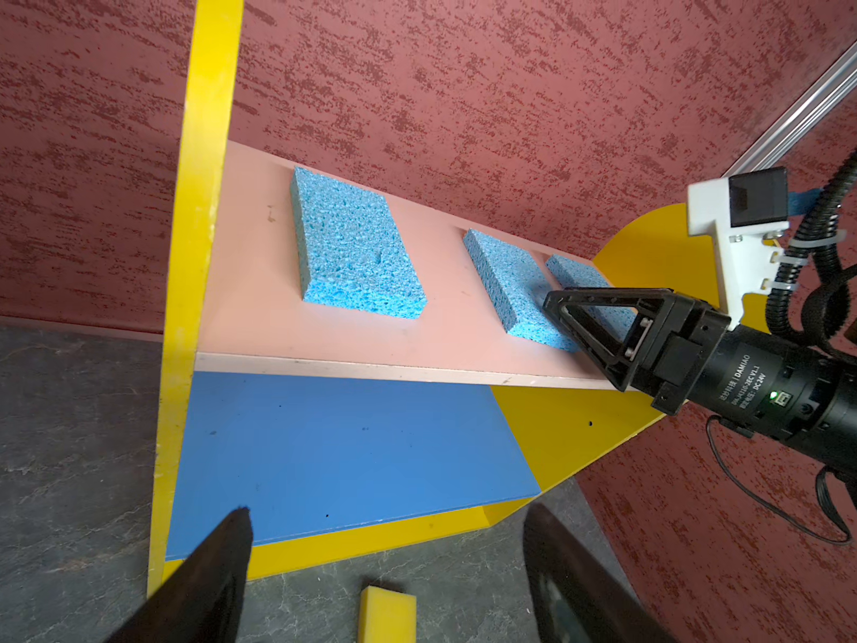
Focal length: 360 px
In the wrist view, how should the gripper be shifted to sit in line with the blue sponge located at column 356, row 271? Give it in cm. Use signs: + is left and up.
(1.8, 1.5)

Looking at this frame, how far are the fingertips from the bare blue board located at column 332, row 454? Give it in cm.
36.7

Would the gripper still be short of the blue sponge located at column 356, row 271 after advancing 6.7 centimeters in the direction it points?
Yep.

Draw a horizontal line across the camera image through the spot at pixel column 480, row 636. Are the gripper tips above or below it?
Above.

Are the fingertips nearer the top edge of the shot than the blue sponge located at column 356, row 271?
Nope.

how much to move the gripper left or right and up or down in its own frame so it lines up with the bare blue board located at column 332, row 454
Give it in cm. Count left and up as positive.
(6.6, -24.8)

